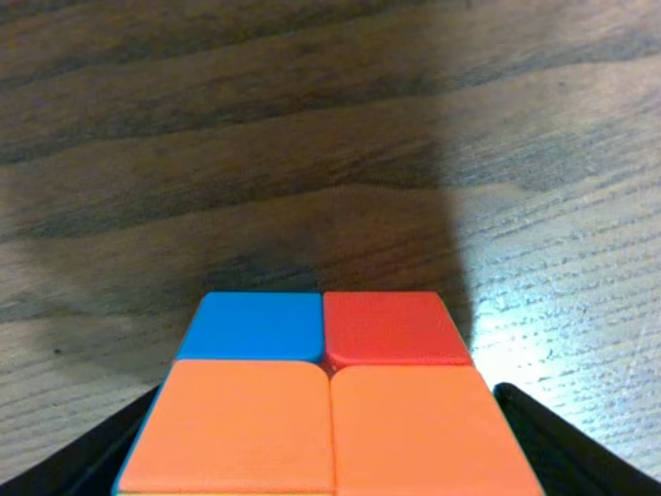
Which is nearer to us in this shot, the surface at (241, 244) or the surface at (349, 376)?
surface at (349, 376)
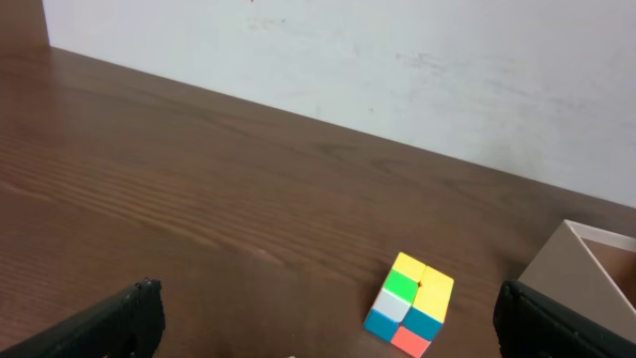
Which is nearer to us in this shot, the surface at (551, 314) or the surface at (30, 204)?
surface at (551, 314)
